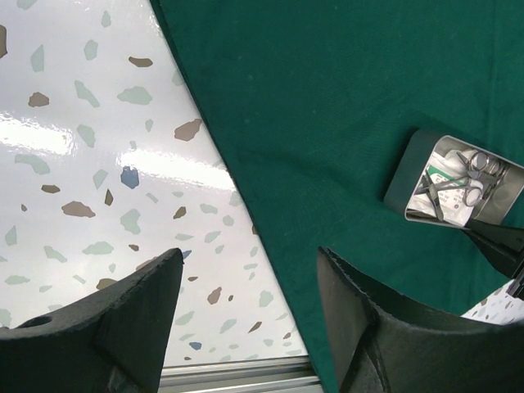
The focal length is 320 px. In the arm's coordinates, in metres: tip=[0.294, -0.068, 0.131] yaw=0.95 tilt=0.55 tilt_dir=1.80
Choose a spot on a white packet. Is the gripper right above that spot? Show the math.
White packet: at (446, 168)
Going straight down, the gripper lands at: (196, 170)
Error right in the image ≈ 0.264 m
Error up in the image ≈ -0.027 m
Image right, in the arm's axes = (cos(yaw), sin(yaw)) = (cos(0.95), sin(0.95)) = (0.582, 0.813)
Image up, in the arm's axes = (-sin(yaw), cos(yaw)) = (-0.813, 0.582)
Move = error right * image right + error up * image up = 0.264 * (0.582, 0.813) + (-0.027) * (-0.813, 0.582) = (0.176, 0.199) m
New position = tip + move = (0.294, -0.068) + (0.176, 0.199) = (0.470, 0.131) m
Length of the move = sqrt(0.176^2 + 0.199^2) = 0.266 m
Lined up (within 0.02 m)? 0.266 >= 0.02, so no
